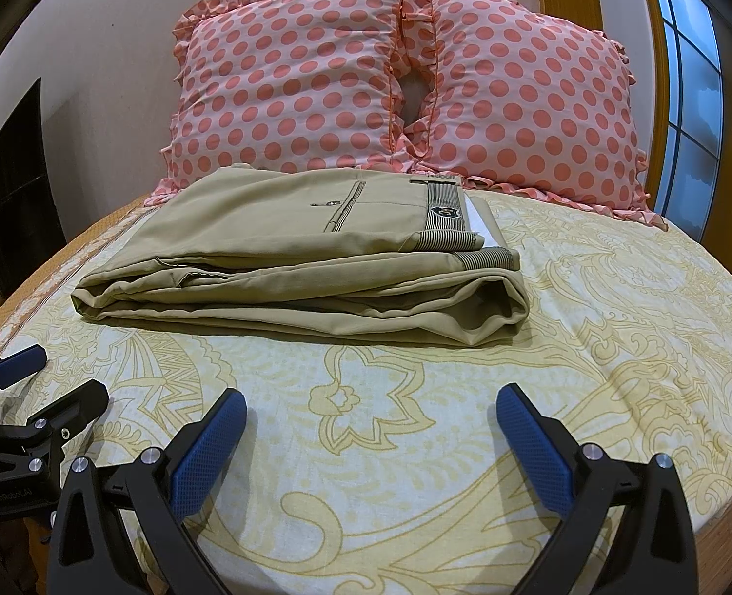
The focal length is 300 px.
depth of point (395, 124)
Give it in millimetres. Around 430 mm
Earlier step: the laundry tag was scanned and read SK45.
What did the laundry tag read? The laundry tag read SK45.
Who is nearer to the camera, the yellow floral sheet located at (421, 450) or point (262, 374)? The yellow floral sheet located at (421, 450)
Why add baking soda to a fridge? To absorb odors
the depth at point (258, 363), in millimetres? Around 146 mm
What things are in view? Folded tan garment, two polka dot pillows, floral bedspread, window, gripper
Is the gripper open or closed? Open
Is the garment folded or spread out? Folded
I need the actual distance from point (264, 498) to point (272, 239), not the on-screen one. Give it in millimetres. Around 132 mm
